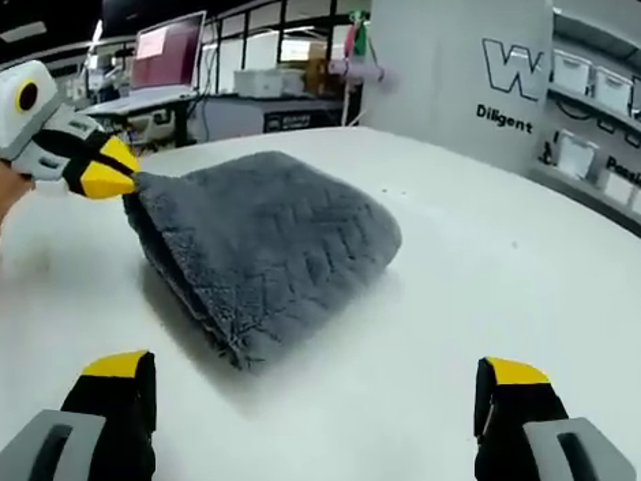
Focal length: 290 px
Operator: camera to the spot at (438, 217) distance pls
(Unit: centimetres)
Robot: I'd estimate 40.8 centimetres.
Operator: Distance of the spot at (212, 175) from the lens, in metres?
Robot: Somewhere near 0.247 metres.
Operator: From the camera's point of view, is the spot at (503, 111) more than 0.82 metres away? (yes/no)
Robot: Yes.
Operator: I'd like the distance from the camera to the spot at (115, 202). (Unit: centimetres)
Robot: 35.7 centimetres from the camera.
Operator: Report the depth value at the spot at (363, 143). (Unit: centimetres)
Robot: Roughly 81.0 centimetres.
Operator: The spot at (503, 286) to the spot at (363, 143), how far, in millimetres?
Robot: That's roughly 641 millimetres.
